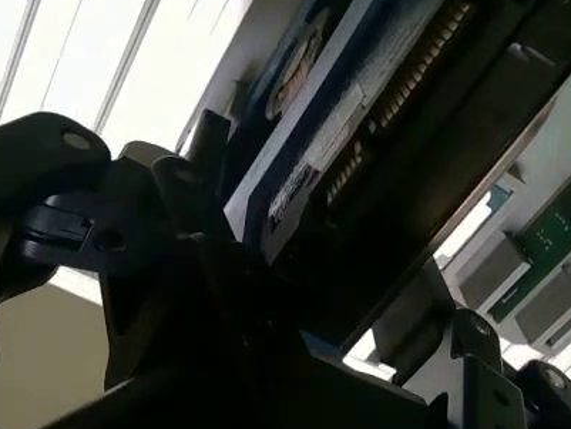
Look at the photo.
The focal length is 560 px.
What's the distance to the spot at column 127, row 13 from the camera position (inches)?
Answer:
Estimated at 9 in.
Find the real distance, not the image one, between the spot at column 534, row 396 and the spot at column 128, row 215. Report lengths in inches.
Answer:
Best guess: 3 in.
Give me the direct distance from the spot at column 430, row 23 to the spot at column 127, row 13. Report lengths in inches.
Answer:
Around 7 in.
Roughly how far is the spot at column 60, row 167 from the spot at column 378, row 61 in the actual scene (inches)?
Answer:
They're about 2 in apart.
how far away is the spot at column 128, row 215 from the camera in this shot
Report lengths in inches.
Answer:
4 in.
